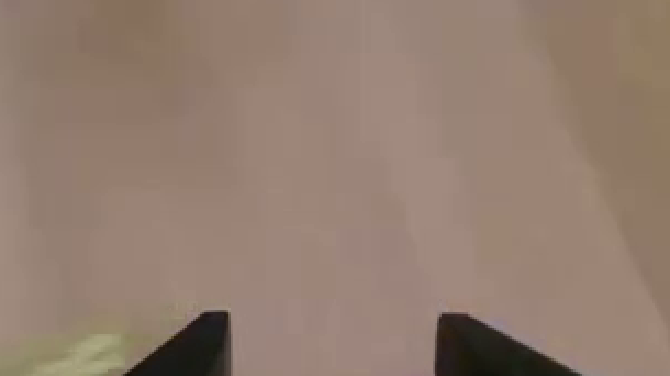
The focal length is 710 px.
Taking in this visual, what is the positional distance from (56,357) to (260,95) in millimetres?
112

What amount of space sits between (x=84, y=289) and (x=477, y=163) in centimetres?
13.9

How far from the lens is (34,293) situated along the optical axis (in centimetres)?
21.0

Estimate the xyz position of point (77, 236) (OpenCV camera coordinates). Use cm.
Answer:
(-8.2, 1.5, 22.0)

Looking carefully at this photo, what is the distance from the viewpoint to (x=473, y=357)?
0.301 feet

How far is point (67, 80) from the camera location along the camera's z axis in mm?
245

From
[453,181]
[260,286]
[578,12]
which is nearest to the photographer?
[260,286]

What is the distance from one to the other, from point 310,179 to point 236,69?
50 millimetres

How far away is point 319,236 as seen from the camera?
0.766 feet

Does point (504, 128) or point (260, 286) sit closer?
point (260, 286)

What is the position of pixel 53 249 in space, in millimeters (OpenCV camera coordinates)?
(-89, 19, 217)

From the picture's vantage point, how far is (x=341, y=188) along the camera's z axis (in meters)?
0.24

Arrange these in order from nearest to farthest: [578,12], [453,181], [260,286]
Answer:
[260,286] < [453,181] < [578,12]

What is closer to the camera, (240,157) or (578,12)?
(240,157)

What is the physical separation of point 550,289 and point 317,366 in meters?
0.08

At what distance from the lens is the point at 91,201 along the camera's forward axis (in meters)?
0.23

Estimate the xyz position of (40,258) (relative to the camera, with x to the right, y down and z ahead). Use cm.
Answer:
(-9.3, 2.2, 21.5)

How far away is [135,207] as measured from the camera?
22.8cm

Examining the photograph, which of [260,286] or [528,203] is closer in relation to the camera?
[260,286]

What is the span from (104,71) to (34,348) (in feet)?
0.33

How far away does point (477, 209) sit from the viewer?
0.25 metres

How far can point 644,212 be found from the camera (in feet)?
0.84

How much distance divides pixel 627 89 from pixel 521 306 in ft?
0.33
